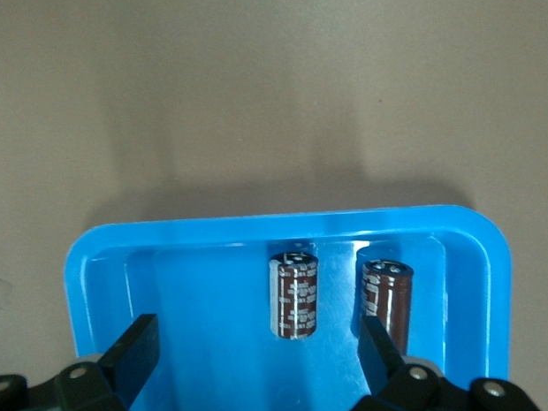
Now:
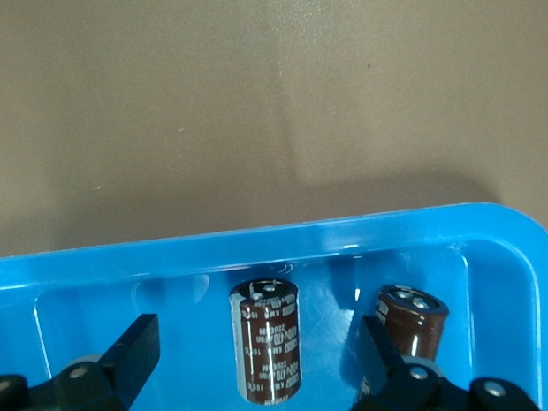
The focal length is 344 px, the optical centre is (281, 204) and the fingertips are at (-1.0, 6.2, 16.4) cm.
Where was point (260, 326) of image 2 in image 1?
[291, 282]
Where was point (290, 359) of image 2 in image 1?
[310, 308]
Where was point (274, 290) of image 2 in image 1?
[301, 259]
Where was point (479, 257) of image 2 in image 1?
[453, 245]
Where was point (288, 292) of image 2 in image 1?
[312, 261]
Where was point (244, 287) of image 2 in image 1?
[280, 256]
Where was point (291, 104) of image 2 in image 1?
[321, 126]
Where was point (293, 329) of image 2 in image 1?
[314, 287]
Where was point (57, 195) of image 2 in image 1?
[145, 181]
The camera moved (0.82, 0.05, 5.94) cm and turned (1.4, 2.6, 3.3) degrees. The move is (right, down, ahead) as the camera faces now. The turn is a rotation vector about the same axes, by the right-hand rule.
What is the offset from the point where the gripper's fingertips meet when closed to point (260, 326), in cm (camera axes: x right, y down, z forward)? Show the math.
Same point in image 1: (291, 282)
Lens distortion: small
Without the rotation = (291, 282) rotated by (-1.4, -2.6, -3.3) degrees = (280, 291)
Disparity in y = 291 − 326 = -35 px
Pixels from centre = 291 − 204 = 87 px
Depth = (focal length × move down − pixels from centre × move ahead) / disparity = (344 × 0.05 − 87 × 5.94) / (-35) = (17.2 − 516.78) / (-35) = -499.58 / (-35) = 14.3 cm
Right of the camera = (x − centre x) × depth / focal length = (260 − 281) × 14.3 / 344 = -0.9 cm
Down from the camera = (y − centre y) × depth / focal length = (326 − 204) × 14.3 / 344 = 5.1 cm
From the fingertips = (right, down, depth) − fingertips = (-0.9, 5.1, 14.3) − (-1.0, 6.2, 16.4) = (0.1, -1.1, -2.1) cm
Between the fingers? maybe
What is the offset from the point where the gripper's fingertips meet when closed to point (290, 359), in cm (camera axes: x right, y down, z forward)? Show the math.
Same point in image 1: (310, 308)
Lens distortion: small
Without the rotation = (310, 308) rotated by (-1.4, -2.6, -3.3) degrees = (301, 315)
Disparity in y = 315 − 359 = -44 px
Pixels from centre = 315 − 204 = 111 px
Depth = (focal length × move down − pixels from centre × move ahead) / disparity = (344 × 0.05 − 111 × 5.94) / (-44) = (17.2 − 659.34) / (-44) = -642.14 / (-44) = 14.6 cm
Right of the camera = (x − centre x) × depth / focal length = (290 − 281) × 14.6 / 344 = 0.4 cm
Down from the camera = (y − centre y) × depth / focal length = (359 − 204) × 14.6 / 344 = 6.6 cm
From the fingertips = (right, down, depth) − fingertips = (0.4, 6.6, 14.6) − (-1.0, 6.2, 16.4) = (1.4, 0.4, -1.8) cm
Between the fingers? yes
